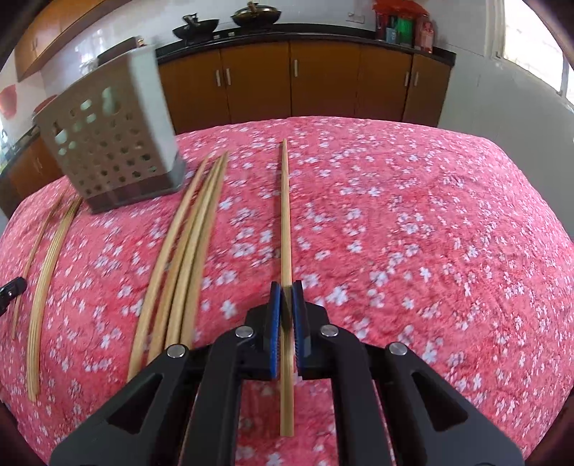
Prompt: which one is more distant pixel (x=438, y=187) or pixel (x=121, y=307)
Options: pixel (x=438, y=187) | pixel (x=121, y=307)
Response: pixel (x=438, y=187)

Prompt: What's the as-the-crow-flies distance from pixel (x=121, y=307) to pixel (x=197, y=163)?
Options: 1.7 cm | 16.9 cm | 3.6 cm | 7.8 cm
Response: 16.9 cm

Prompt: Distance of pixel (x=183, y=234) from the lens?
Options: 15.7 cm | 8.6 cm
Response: 15.7 cm

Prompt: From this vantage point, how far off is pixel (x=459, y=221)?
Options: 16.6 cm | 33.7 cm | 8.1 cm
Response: 16.6 cm

